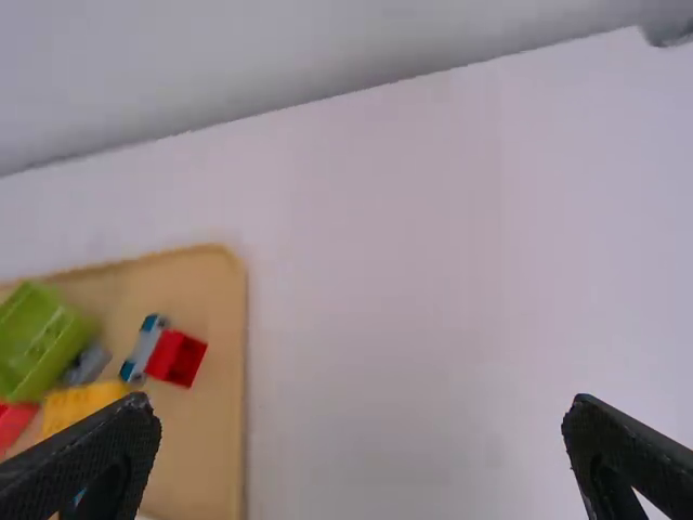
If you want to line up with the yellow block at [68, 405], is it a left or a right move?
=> It's left for the yellow block at [68, 405].
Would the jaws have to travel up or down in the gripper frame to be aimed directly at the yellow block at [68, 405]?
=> Go down.
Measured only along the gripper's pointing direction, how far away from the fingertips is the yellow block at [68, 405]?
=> 13.8 cm or so.
